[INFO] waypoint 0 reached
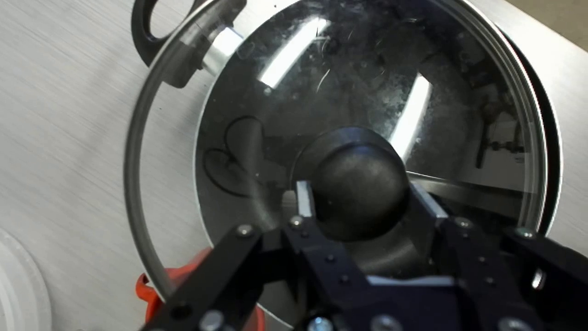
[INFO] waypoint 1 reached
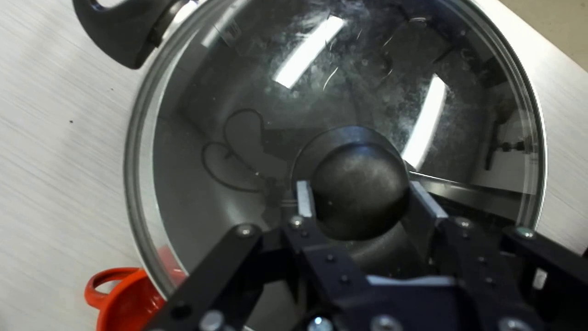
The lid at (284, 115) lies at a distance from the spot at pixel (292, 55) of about 4 centimeters.
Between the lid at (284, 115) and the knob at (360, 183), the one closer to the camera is the knob.
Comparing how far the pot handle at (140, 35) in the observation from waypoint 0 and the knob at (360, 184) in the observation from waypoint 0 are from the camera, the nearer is the knob.
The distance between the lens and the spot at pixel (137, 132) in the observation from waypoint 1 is 19 centimeters.
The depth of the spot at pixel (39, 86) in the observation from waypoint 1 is 29 centimeters.
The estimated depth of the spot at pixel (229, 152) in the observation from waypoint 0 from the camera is 20 centimeters.
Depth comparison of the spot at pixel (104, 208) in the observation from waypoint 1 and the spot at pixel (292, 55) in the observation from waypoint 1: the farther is the spot at pixel (104, 208) in the observation from waypoint 1.
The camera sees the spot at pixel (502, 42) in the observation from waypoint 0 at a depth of 19 centimeters.
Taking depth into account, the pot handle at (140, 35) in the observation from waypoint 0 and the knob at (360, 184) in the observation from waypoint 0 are 18 centimeters apart.
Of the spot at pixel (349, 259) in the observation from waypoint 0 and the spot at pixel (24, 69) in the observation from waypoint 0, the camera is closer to the spot at pixel (349, 259) in the observation from waypoint 0.
